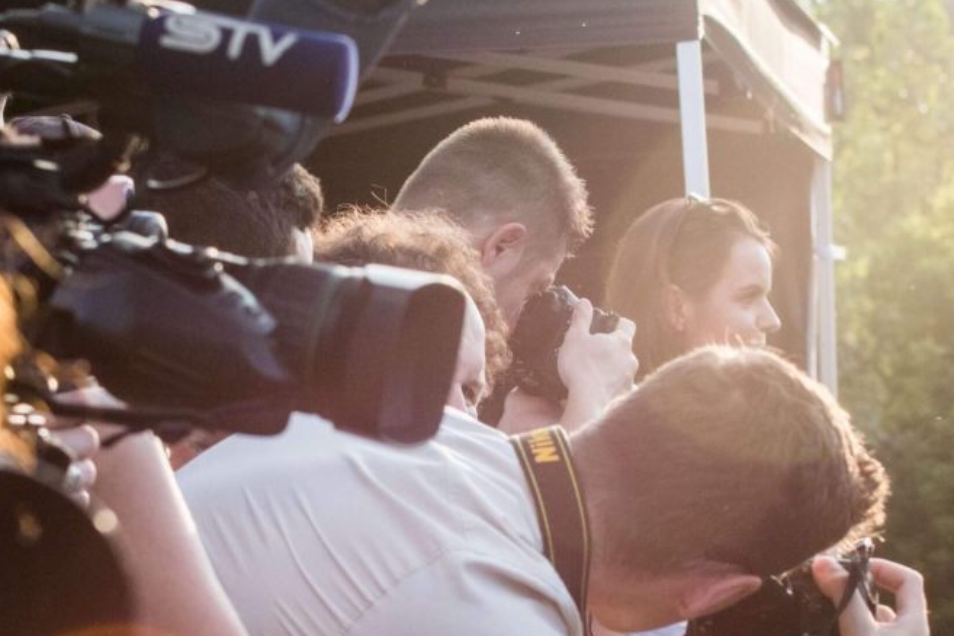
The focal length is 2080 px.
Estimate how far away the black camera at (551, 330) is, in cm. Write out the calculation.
Endpoints: (566, 287), (511, 388)
Actual size ≈ 20.6 cm
Apparent size = √((566 - 511)² + (388 - 287)²) = 115 px
Depth = focal length × actual size / apparent size = 2080 × 20.6 / 115 = 372.6 cm
